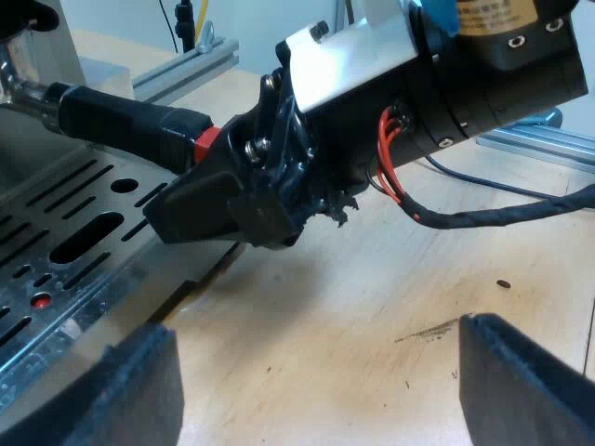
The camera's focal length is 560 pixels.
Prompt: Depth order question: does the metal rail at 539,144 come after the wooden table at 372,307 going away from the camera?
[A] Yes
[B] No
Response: A

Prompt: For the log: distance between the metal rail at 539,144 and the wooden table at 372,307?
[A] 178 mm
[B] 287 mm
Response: B

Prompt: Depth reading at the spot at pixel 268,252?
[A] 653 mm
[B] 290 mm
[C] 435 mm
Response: C

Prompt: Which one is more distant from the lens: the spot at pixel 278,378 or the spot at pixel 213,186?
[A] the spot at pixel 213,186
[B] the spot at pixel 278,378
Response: B

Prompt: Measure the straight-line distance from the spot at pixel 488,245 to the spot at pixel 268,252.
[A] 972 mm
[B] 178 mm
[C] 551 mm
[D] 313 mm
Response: B

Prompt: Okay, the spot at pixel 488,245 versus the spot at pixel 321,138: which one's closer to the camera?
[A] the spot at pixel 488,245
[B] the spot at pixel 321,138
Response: B

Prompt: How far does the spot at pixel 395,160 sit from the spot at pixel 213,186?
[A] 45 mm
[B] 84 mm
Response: B

